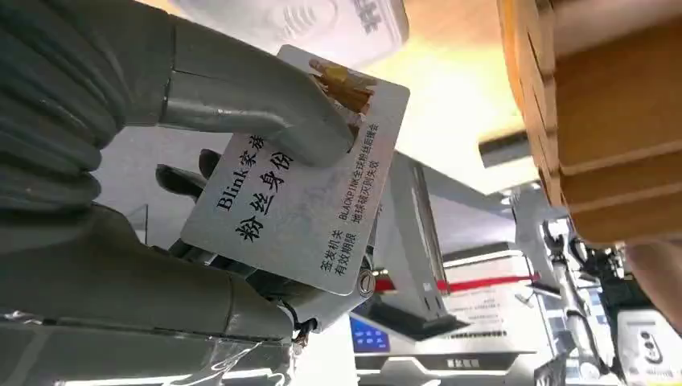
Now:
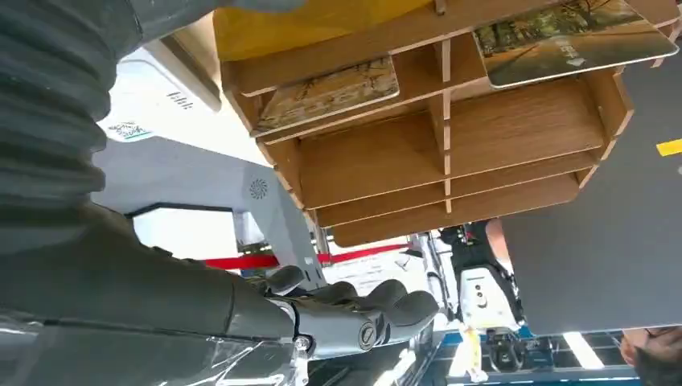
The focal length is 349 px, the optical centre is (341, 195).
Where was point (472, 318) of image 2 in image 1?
[639, 375]
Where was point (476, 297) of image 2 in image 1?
[643, 349]
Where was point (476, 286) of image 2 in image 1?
[643, 334]
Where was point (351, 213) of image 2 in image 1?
[632, 185]
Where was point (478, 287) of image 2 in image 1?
[645, 335]
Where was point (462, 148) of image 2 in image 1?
out of view
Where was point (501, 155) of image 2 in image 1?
out of view
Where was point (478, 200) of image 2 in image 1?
out of view
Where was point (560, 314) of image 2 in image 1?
out of view
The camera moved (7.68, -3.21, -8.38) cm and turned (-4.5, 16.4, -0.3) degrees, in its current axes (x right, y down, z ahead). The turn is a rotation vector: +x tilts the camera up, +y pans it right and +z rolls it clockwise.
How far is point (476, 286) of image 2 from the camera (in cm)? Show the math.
In image 1: (643, 334)
Lens distortion: small
With the camera's turn undone = (643, 334) rotated by (4.5, -16.4, 0.3) degrees = (495, 284)
Disparity in x = 495 − 476 = 19 px
Pixels from centre = 495 − 341 = 154 px
Depth = (focal length × move right − pixels from centre × move ahead) / disparity = (349 × 7.68 − 154 × (-8.38)) / 19 = (2680.32 − (-1290.52)) / 19 = 3970.84 / 19 = 209.0 cm
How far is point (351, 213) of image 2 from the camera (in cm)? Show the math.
In image 1: (632, 185)
Lens distortion: small
With the camera's turn undone = (632, 185) rotated by (4.5, -16.4, 0.3) degrees = (493, 162)
Disparity in x = 493 − 351 = 142 px
Pixels from centre = 493 − 341 = 152 px
Depth = (focal length × move right − pixels from centre × move ahead) / disparity = (349 × 7.68 − 152 × (-8.38)) / 142 = (2680.32 − (-1273.76)) / 142 = 3954.08 / 142 = 27.8 cm
